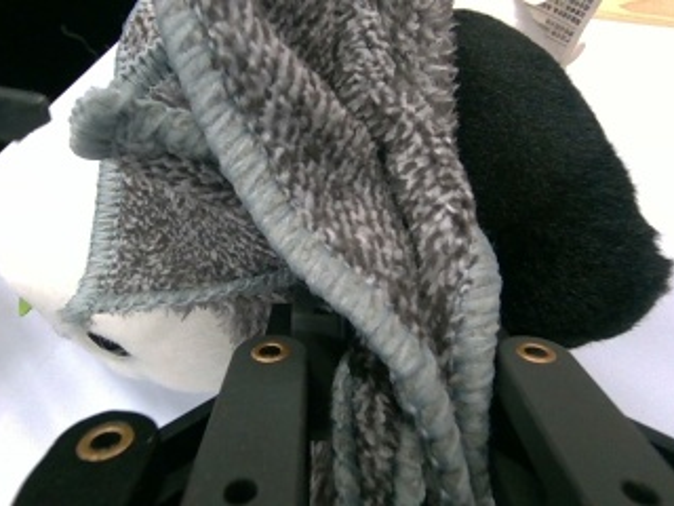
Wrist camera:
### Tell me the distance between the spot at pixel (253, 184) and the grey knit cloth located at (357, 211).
Looks like 17 millimeters.

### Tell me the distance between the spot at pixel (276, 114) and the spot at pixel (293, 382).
Looks like 40 millimeters.

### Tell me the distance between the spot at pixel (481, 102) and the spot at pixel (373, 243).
Looks like 57 millimeters.

